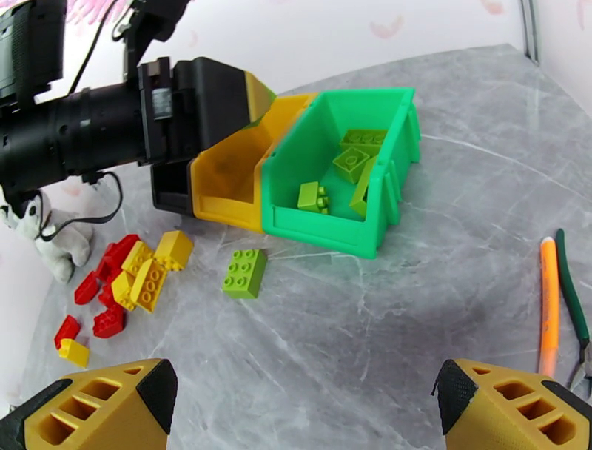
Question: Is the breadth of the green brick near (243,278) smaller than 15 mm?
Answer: No.

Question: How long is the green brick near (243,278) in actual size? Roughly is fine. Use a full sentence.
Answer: Along its longest axis, the green brick near (243,278) measures 52 mm.

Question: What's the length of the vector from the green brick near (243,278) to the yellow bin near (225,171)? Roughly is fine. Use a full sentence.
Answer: The estimated distance from the yellow bin near (225,171) to the green brick near (243,278) is 167 mm.

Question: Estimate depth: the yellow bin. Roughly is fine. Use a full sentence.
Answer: From the viewpoint of this photo, the yellow bin is 400 mm away.

